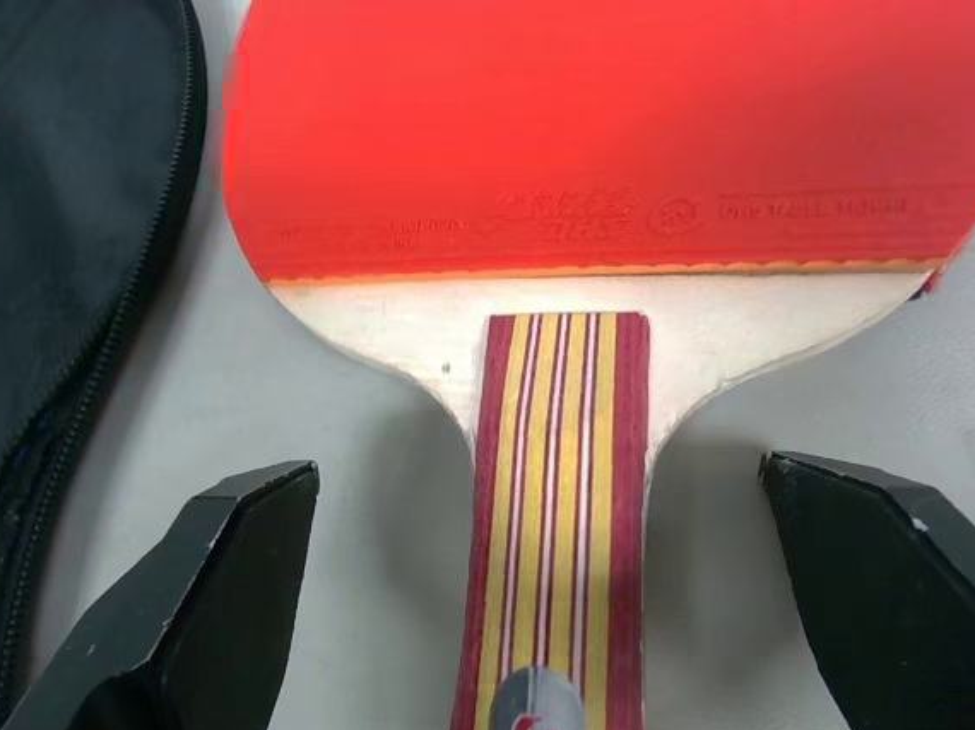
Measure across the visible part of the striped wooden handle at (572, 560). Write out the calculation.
Physical size ≈ 2.3 cm
Endpoints: (472, 551), (641, 567)
Size in pixels = √((641 − 472)² + (567 − 551)²) = 170 px
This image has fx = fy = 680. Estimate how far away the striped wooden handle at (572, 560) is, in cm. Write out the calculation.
Depth = focal length × physical size ÷ size in pixels = 680 × 2.3 ÷ 170 = 9.2 cm
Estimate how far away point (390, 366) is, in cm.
10.8
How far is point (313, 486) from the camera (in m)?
0.10
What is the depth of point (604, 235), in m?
0.11
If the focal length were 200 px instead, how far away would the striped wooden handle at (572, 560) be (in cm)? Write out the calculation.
Depth = focal length × physical size ÷ size in pixels = 200 × 2.3 ÷ 170 = 2.7 cm
